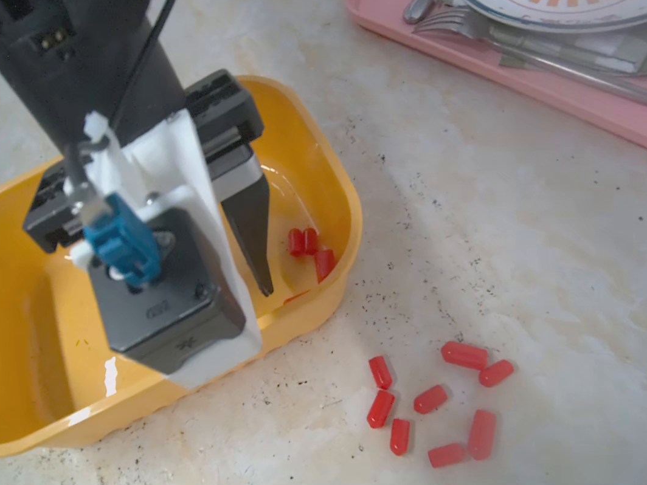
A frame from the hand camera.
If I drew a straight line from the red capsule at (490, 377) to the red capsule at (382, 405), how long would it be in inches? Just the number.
2.4

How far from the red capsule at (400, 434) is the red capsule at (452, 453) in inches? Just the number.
1.1

